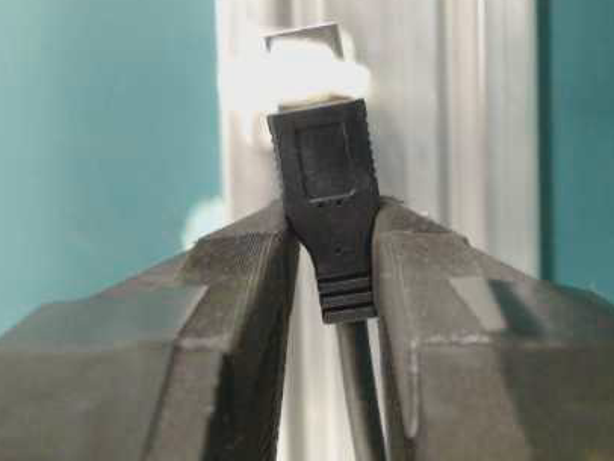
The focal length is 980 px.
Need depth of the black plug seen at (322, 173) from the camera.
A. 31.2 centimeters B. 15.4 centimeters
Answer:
B. 15.4 centimeters
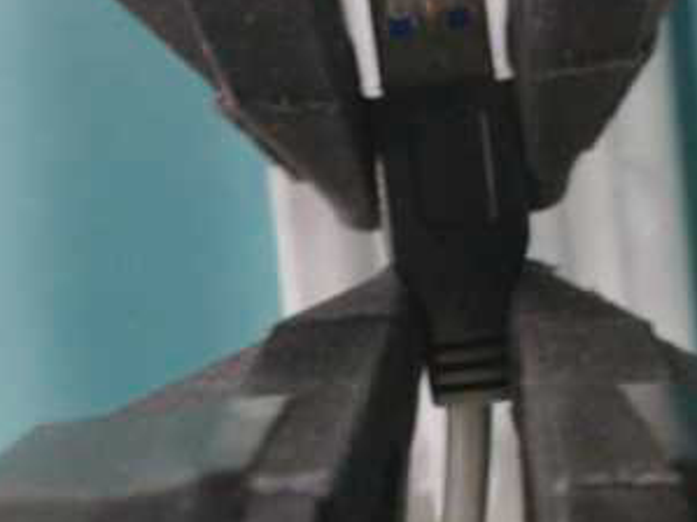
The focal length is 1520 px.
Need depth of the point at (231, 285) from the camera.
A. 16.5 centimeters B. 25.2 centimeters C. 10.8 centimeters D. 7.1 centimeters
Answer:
B. 25.2 centimeters
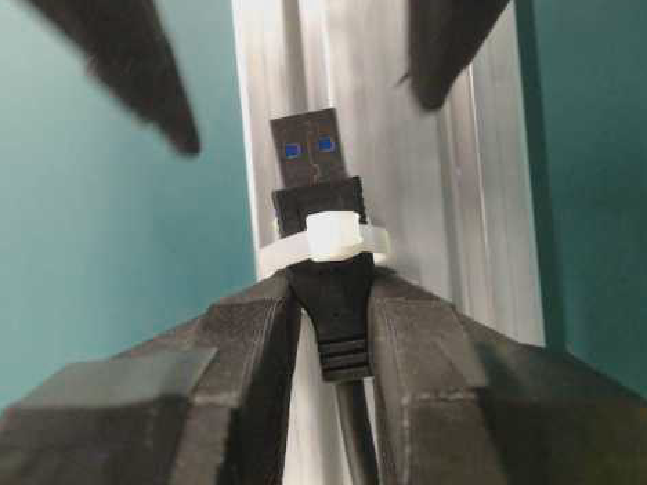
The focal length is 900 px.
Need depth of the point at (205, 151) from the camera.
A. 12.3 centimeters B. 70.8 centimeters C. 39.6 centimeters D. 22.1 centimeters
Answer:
D. 22.1 centimeters
